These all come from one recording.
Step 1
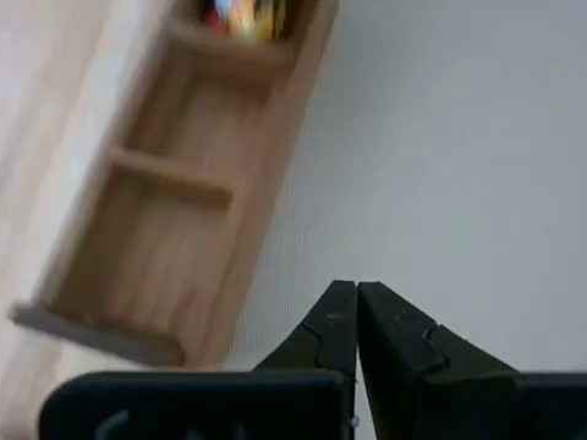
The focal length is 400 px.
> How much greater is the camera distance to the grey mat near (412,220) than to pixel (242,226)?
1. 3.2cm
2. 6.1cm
1
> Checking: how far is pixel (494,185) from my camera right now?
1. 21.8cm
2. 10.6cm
1
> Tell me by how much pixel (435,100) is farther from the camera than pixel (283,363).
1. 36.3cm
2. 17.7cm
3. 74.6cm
2
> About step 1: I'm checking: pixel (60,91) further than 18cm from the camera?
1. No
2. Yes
2
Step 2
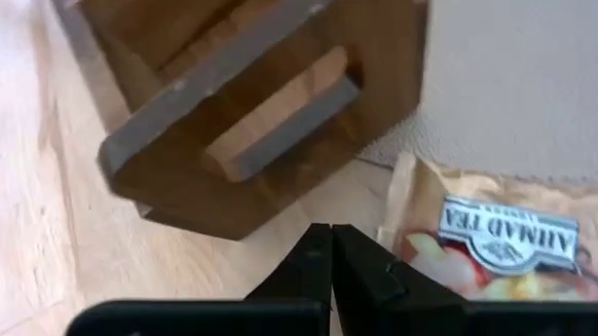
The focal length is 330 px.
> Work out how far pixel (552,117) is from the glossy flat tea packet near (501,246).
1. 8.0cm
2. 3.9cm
2
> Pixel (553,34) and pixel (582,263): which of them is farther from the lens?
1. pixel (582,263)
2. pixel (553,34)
2
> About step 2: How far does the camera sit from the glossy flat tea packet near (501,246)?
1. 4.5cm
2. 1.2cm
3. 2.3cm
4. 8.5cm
4
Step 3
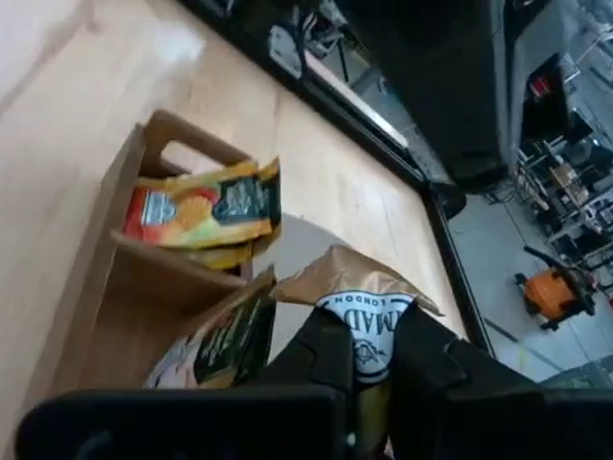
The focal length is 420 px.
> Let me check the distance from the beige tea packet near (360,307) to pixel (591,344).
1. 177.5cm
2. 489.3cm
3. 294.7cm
2
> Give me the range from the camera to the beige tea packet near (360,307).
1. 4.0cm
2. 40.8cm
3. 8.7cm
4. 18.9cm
3
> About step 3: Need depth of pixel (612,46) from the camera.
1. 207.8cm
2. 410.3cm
2
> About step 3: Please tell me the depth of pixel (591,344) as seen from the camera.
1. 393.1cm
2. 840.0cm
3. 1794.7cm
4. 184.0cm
1
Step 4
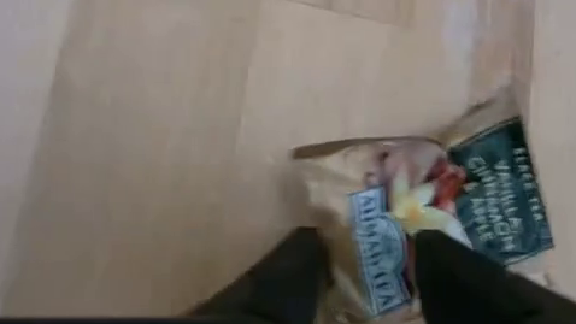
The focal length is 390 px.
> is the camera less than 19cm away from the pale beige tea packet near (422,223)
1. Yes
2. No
1
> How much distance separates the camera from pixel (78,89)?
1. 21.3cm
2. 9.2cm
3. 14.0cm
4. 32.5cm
2
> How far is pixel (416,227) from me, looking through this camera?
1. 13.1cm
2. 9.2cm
2
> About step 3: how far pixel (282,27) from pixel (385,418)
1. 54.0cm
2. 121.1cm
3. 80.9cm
1
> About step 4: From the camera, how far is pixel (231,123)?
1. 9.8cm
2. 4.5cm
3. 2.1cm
1
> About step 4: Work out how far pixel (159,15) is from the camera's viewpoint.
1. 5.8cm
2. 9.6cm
2
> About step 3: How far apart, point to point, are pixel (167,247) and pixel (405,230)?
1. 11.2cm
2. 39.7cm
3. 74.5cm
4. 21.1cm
2
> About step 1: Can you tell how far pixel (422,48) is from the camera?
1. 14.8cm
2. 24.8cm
2
